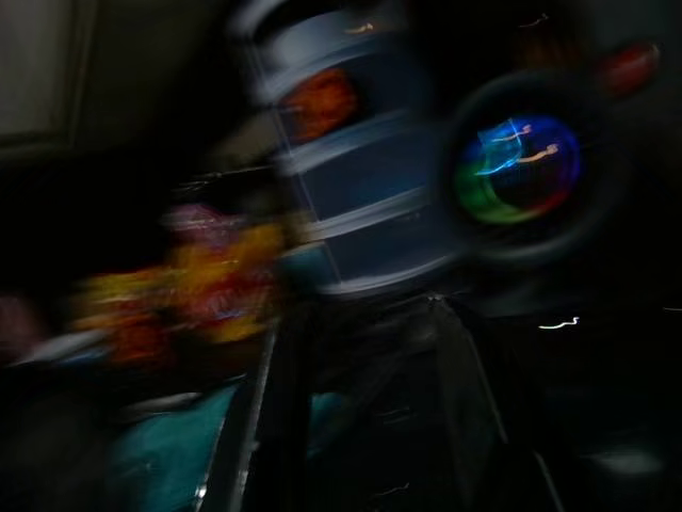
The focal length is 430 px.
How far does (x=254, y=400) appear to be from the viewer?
0.07 meters

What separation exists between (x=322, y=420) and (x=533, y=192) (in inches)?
9.37

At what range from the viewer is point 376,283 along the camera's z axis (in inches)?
21.98

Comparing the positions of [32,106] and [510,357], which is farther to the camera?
[32,106]

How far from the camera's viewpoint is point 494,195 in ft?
1.20

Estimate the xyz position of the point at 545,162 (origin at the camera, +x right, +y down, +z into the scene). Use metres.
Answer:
(0.161, -0.067, 0.343)

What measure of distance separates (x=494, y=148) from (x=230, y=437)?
35.3 centimetres

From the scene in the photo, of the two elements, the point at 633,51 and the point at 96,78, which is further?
the point at 96,78

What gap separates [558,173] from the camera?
13.24 inches

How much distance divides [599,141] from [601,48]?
0.403ft

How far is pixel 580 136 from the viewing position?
330 mm

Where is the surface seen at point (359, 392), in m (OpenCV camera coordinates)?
(0.013, 0.108, 0.325)

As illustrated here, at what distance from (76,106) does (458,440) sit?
1025 mm

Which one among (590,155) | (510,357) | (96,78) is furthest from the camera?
(96,78)

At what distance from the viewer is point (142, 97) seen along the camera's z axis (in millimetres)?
856

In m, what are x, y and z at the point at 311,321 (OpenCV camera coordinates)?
(-0.007, 0.016, 0.094)

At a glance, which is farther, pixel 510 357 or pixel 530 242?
pixel 530 242

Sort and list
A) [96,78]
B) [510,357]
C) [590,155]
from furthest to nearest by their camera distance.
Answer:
[96,78], [590,155], [510,357]

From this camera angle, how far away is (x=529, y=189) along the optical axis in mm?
349

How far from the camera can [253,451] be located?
0.208ft

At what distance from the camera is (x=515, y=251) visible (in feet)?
1.15

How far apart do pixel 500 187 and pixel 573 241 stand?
73mm
